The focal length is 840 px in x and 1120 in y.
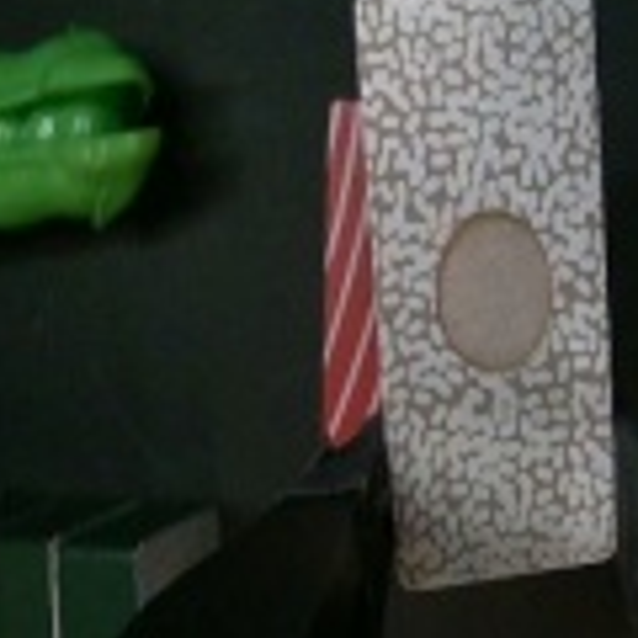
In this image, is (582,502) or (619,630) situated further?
(619,630)

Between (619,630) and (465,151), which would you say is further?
(619,630)

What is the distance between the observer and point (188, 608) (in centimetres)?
9.0

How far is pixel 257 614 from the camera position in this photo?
0.286ft

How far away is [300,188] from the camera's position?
0.708ft

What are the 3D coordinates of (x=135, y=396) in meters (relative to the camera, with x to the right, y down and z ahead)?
(-0.048, 0.015, 0.232)

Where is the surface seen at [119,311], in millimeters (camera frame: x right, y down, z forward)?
(-52, -1, 234)

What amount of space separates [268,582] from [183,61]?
0.503ft

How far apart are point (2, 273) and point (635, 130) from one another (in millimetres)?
171

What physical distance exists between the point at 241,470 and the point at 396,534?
0.099 metres

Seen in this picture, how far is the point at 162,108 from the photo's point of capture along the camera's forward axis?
0.747ft

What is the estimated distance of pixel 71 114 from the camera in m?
0.205

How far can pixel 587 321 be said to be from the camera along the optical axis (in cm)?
12.1

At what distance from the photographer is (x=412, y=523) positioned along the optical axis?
0.128m

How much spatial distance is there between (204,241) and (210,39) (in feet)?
0.128

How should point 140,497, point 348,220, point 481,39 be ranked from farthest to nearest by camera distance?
point 140,497, point 348,220, point 481,39

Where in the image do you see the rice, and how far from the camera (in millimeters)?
[486,257], 123 millimeters

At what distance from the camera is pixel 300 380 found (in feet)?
0.711
